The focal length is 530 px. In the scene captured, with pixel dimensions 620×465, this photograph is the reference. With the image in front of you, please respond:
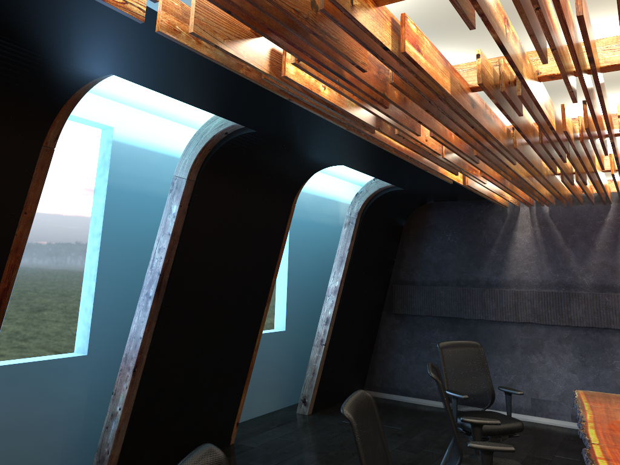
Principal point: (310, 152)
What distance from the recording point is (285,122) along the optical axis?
166 inches

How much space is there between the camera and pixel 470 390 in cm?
532

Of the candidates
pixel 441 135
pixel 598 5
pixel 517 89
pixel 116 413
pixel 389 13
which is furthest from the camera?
pixel 116 413

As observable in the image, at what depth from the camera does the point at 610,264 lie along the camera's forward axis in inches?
280

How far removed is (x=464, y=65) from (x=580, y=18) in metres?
1.36

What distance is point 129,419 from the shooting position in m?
4.61

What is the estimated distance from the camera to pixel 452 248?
8273 millimetres

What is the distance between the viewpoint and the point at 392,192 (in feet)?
24.4

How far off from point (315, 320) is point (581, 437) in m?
5.09

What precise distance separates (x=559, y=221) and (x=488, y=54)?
4.43 meters

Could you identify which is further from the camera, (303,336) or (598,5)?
(303,336)

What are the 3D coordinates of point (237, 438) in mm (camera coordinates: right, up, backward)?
(-833, -3283, -6112)

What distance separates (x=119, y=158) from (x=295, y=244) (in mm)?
3459

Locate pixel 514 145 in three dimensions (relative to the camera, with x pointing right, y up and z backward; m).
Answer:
(1.67, 0.06, -4.32)

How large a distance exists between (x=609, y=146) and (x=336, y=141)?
13.3ft

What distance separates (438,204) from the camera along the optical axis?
8.53 m

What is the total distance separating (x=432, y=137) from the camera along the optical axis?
4.11m

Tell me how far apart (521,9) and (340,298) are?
5917mm

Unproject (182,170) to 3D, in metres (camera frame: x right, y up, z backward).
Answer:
(-1.14, -0.16, -4.75)

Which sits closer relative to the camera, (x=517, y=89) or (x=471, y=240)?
(x=517, y=89)

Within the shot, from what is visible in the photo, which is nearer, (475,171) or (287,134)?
(287,134)

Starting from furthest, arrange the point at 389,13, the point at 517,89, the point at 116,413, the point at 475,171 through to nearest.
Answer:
the point at 475,171 > the point at 116,413 > the point at 517,89 > the point at 389,13

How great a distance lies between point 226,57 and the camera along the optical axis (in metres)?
2.80
